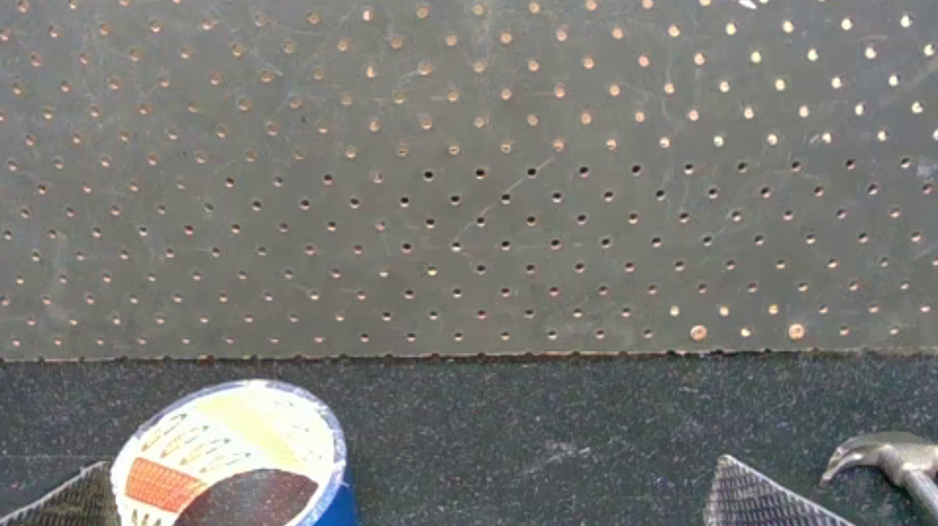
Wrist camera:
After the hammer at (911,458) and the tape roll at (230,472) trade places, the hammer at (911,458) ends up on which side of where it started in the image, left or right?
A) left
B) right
A
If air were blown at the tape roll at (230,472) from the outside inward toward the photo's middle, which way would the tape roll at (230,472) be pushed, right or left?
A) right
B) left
A
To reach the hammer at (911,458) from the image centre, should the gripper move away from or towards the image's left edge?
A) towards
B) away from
B
